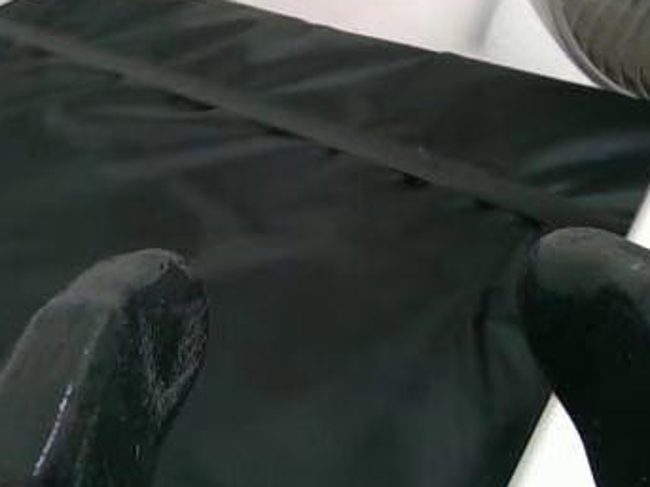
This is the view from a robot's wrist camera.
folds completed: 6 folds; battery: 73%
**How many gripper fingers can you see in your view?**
You can see two gripper fingers.

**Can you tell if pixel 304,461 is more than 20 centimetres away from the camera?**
yep

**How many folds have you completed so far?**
You have completed 6 folds so far.

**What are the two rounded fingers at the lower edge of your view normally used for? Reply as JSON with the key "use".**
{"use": "gripping and holding objects"}

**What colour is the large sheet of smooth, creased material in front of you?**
Black or very dark grey

